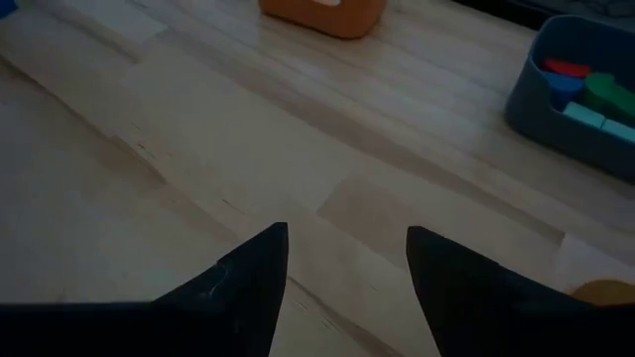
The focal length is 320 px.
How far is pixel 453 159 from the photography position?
261 mm

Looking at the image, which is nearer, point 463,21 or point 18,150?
point 18,150

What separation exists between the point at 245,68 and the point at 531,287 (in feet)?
1.022

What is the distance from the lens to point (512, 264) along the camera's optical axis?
21.3 cm

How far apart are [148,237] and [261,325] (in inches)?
6.99

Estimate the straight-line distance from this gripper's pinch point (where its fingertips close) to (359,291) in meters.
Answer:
0.107

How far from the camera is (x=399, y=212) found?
0.233 metres

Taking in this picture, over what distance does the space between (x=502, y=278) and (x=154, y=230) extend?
0.720 ft

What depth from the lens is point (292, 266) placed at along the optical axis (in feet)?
0.693

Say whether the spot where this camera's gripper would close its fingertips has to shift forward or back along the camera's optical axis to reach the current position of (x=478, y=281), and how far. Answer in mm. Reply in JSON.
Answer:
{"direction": "back", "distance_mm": 43}

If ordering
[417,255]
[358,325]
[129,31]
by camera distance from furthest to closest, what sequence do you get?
[129,31] > [358,325] > [417,255]

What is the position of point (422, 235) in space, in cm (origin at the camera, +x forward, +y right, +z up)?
(9.5, 3.0, -1.6)

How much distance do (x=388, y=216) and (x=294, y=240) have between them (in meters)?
0.069

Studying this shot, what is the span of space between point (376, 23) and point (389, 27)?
0.016 metres

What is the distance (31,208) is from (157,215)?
9.3cm

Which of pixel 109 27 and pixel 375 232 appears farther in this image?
pixel 109 27

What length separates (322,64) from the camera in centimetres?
32.5

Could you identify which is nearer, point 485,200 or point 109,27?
point 485,200

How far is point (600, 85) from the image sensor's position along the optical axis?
268mm

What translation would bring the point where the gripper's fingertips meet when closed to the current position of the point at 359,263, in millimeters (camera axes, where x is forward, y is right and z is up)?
(103, 15, -35)

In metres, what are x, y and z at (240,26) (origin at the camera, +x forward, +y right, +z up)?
(0.360, -0.091, 0.174)

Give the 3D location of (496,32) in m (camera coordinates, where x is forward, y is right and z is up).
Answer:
(0.362, 0.198, 0.169)

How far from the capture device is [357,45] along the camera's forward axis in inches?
13.56

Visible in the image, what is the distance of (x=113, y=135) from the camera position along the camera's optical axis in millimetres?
270

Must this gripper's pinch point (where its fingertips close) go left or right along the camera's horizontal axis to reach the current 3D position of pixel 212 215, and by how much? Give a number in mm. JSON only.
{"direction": "left", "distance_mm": 88}

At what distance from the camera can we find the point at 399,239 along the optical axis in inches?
8.75

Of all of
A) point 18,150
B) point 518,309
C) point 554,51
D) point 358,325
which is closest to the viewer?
point 518,309
